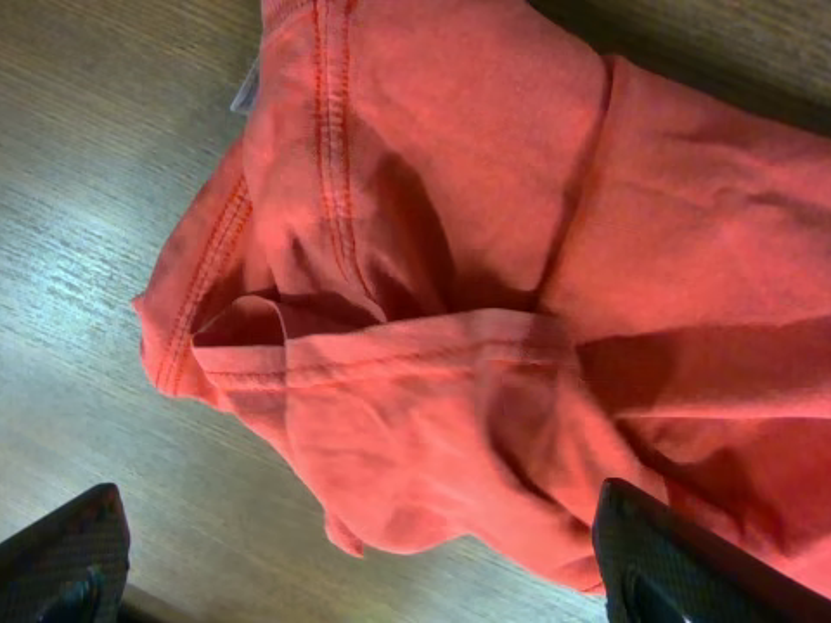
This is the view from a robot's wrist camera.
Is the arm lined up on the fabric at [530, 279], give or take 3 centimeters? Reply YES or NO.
NO.

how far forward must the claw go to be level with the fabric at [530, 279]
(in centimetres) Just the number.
8.8

